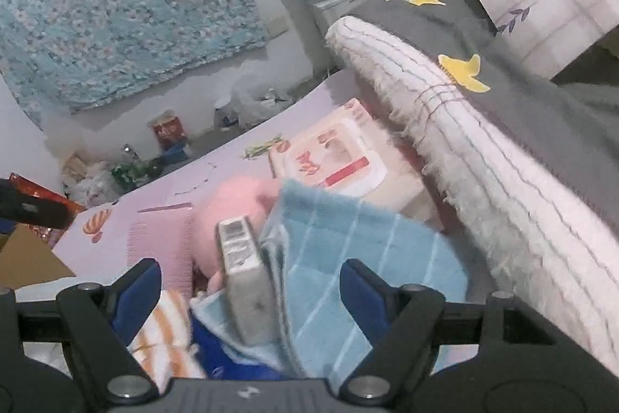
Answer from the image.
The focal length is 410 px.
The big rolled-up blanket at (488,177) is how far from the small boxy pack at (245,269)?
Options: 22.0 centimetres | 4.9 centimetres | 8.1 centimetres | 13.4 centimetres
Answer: 13.4 centimetres
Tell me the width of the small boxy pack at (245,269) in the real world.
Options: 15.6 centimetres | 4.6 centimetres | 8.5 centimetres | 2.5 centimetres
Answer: 2.5 centimetres
